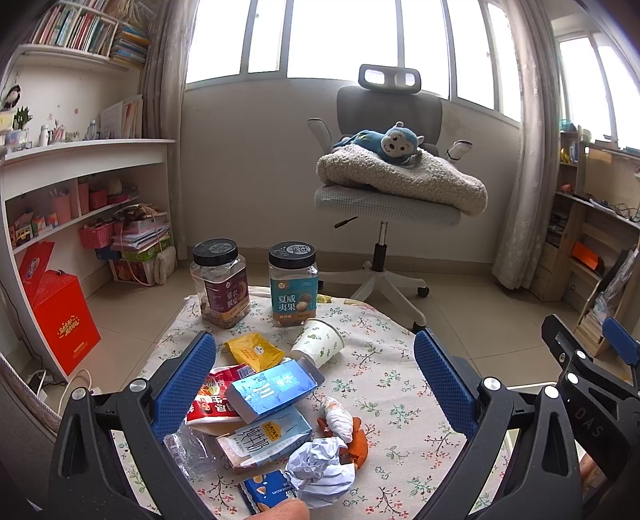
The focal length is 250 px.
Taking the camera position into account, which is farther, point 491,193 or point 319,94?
point 491,193

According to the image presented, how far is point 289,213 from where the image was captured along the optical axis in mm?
1352

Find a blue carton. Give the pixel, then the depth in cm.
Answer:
[274,388], 28.5 cm

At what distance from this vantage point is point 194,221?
4.448 feet

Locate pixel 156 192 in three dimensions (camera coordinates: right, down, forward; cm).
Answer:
(-91.6, -41.9, 116.3)

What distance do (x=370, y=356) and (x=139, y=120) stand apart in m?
1.545

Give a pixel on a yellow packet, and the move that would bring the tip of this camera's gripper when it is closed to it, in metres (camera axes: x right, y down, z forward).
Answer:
[253, 350], offset (-0.111, 0.121, 0.289)

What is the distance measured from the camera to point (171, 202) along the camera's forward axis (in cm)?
120.1

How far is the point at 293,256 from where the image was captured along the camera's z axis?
466 millimetres

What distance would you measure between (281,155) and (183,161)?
59.0cm

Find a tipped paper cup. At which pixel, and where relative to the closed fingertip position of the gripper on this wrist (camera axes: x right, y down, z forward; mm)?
(317, 346), offset (5, 101, 266)

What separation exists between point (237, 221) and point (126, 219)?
64.7cm

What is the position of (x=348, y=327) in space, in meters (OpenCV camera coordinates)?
(0.071, 0.134, 0.518)

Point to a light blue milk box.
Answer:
(265,436)

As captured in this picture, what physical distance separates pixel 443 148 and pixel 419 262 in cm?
71.5

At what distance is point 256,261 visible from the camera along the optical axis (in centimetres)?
145.6

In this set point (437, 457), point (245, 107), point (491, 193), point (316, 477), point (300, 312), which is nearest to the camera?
point (316, 477)

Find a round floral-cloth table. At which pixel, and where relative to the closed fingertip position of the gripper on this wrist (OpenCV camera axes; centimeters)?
(383, 384), offset (11.8, 17.1, 24.8)

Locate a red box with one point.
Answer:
(60, 315)

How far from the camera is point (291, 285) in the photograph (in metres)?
0.472

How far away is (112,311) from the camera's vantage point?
87.4cm

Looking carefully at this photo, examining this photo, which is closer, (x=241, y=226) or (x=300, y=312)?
(x=300, y=312)

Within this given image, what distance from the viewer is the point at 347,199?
69.6cm
